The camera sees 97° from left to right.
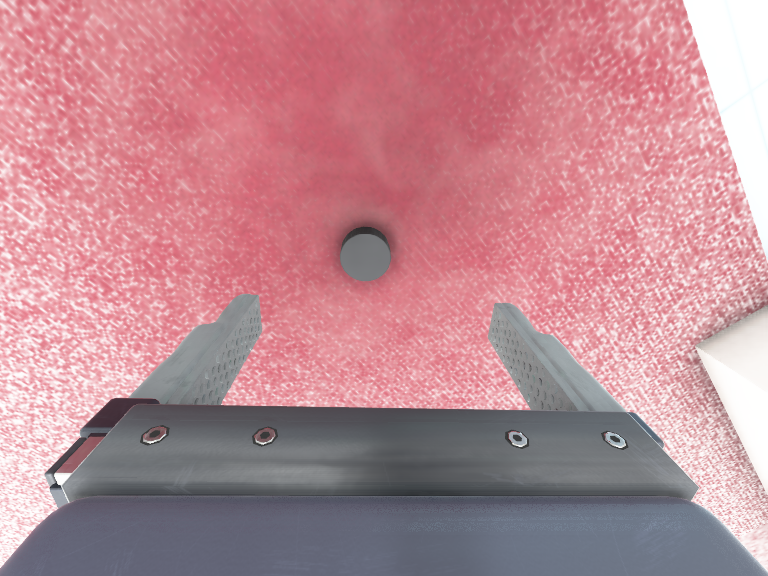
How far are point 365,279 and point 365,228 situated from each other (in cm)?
3.9

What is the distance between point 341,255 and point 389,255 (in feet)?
0.12

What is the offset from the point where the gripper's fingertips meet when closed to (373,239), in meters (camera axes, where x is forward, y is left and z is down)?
(0.083, 0.005, -0.049)

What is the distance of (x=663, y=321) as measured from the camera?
313mm

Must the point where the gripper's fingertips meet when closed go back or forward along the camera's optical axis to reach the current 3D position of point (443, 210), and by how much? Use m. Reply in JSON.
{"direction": "forward", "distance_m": 0.097}

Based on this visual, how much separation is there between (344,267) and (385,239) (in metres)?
0.04

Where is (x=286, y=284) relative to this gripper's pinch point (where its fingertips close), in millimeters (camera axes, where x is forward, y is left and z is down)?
(116, 78, -17)

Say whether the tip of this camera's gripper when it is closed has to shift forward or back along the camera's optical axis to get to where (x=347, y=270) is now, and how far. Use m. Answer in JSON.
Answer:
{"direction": "forward", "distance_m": 0.092}

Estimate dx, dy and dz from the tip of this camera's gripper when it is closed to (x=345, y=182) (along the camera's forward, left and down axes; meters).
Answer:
(0.085, 0.025, -0.091)

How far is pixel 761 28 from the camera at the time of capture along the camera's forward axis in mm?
241

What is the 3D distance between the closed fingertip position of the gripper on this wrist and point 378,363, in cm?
16.5

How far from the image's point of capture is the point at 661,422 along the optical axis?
369mm

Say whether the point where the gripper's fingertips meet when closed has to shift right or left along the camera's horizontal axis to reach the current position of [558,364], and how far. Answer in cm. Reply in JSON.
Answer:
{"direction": "right", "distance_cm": 6.3}

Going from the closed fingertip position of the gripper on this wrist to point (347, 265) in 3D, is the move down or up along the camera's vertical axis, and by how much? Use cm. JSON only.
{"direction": "up", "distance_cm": 3.1}

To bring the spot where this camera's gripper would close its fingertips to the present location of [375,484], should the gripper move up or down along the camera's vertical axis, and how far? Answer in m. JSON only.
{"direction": "down", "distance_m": 0.020}

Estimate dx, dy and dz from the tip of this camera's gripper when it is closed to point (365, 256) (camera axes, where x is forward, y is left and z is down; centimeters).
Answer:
(8.8, 1.1, -3.7)

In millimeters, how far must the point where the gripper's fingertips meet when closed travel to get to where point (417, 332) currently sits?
148

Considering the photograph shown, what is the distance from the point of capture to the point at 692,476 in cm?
41.1

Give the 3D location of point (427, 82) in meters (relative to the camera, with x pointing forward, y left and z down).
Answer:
(0.224, -0.029, -0.136)

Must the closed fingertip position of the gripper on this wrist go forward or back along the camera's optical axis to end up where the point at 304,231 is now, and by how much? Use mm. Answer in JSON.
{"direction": "forward", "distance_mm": 98}
